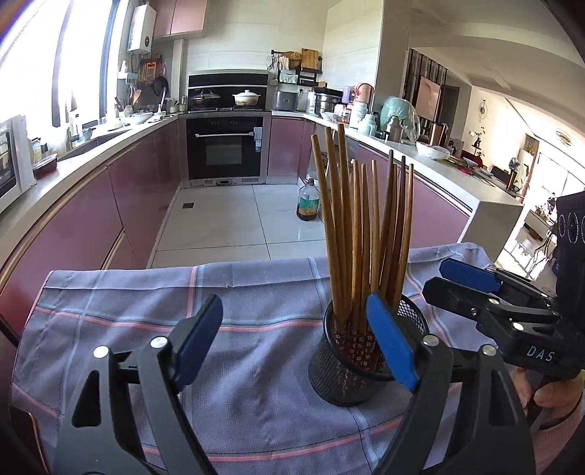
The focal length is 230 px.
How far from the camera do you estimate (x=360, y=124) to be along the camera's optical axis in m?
1.372

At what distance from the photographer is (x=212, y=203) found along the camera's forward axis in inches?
76.65

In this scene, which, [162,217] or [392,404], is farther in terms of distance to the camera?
[162,217]

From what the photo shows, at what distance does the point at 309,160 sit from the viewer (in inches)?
81.87

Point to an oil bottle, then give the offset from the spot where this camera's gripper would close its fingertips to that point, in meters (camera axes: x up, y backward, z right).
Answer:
(308,201), offset (0.310, -1.650, 0.109)

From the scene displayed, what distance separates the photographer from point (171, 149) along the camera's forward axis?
169.4 centimetres

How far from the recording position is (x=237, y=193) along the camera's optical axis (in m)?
2.150

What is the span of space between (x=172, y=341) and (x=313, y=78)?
9.548 feet

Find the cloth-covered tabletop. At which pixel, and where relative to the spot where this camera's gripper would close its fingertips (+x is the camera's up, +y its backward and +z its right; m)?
(146, 329), offset (-0.076, -0.078, -0.176)

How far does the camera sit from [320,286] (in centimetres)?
30.6

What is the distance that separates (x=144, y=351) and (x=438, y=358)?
4.19 inches

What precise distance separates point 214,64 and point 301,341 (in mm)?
2791

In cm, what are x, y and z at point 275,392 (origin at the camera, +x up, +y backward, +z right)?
(-15.5, -18.4, -1.9)

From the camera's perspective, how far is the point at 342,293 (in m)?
0.164

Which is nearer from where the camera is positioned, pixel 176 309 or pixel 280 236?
pixel 176 309

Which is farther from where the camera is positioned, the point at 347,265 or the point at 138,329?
the point at 138,329

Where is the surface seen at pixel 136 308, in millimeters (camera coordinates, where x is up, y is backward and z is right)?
(-93, -226, -202)

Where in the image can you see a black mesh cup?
(359, 369)

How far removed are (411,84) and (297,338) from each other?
375.9cm

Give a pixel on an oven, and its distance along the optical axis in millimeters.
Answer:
(225, 146), 2034 millimeters

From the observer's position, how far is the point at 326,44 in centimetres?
193.0
